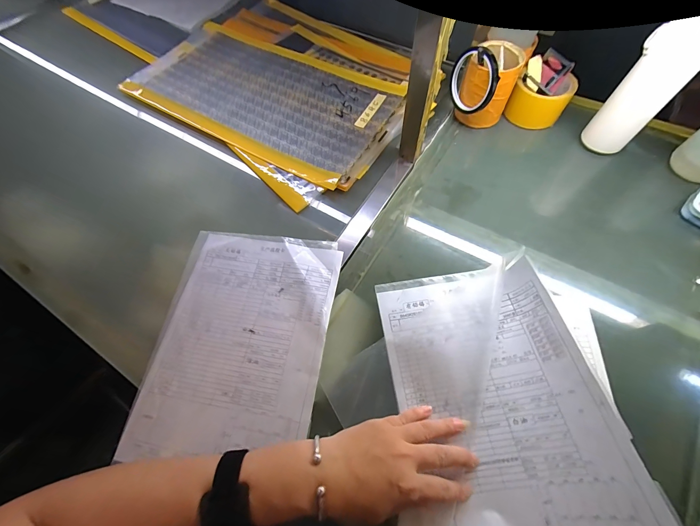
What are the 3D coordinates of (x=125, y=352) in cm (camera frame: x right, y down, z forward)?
(-39.3, 15.8, 52.6)

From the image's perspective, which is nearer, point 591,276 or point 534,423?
point 534,423

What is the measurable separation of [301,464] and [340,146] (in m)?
0.461

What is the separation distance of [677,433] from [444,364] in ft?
0.867

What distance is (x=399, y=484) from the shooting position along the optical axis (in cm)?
26.2

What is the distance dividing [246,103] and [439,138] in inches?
14.89

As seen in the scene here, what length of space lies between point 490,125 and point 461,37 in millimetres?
174

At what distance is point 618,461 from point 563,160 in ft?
1.575

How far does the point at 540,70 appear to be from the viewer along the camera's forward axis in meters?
0.499

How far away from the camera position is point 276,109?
22.68 inches

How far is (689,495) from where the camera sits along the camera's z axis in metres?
0.311

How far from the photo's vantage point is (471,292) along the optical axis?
39.6 cm

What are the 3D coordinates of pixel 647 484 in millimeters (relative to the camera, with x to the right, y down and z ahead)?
(244, 181, 245)

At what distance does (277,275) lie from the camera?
1.400 ft

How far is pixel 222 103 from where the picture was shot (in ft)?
1.938

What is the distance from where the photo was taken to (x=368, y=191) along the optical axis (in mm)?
491

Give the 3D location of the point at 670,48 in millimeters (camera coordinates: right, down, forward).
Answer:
(403, -270, 377)

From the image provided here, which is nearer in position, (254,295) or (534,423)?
(534,423)

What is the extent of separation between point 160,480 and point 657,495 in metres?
0.400

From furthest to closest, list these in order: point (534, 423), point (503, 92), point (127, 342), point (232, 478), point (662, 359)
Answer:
point (127, 342) → point (503, 92) → point (662, 359) → point (534, 423) → point (232, 478)

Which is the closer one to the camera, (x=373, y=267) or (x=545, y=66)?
(x=373, y=267)

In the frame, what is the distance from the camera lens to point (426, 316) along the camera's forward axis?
38.4 centimetres

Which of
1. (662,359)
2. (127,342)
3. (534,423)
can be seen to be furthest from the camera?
(127,342)
